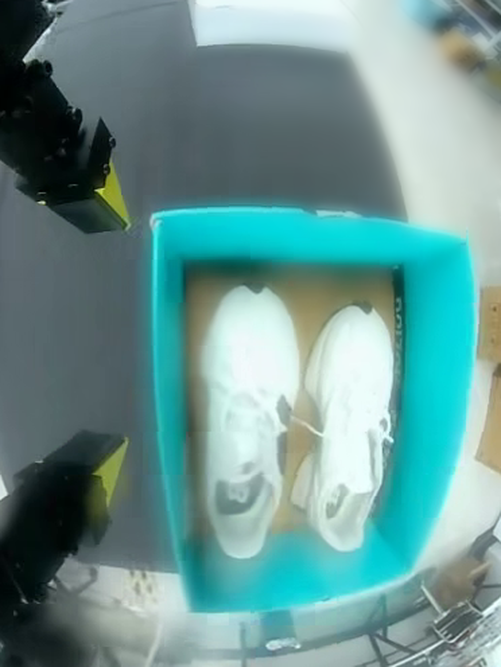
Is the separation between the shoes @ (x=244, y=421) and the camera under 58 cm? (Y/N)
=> Y.
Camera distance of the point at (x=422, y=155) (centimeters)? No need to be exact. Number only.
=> 36
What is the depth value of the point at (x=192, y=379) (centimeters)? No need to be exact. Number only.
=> 32
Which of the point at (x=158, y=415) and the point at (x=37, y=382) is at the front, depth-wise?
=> point at (x=158, y=415)
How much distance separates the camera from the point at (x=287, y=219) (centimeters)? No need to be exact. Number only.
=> 19
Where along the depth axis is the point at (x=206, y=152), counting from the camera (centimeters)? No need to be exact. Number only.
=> 33
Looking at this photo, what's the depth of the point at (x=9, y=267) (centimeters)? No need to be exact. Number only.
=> 30
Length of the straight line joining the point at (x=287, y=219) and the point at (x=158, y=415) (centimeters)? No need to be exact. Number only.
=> 17
